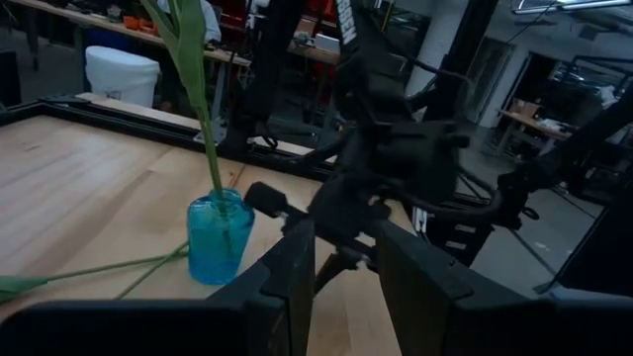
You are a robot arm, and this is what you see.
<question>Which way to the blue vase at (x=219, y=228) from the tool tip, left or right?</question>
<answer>left</answer>
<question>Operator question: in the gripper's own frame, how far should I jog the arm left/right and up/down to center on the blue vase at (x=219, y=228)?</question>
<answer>109 mm left; 96 mm down</answer>
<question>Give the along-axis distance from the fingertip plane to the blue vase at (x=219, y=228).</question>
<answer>182 mm</answer>
